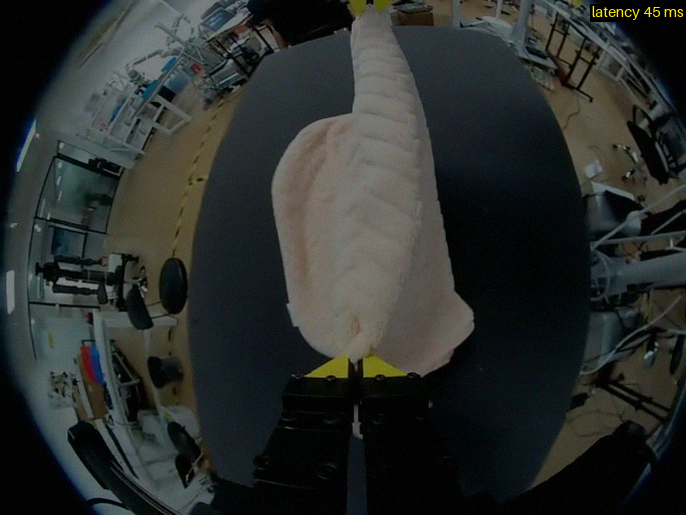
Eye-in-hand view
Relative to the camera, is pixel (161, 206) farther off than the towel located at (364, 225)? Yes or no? Yes.
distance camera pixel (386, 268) 10.7 cm.
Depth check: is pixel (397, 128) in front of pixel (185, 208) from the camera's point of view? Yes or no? Yes.
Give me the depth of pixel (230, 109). 144.4 cm.
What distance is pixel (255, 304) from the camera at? 30.6 cm.
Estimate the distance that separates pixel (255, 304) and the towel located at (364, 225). 25.5 cm.
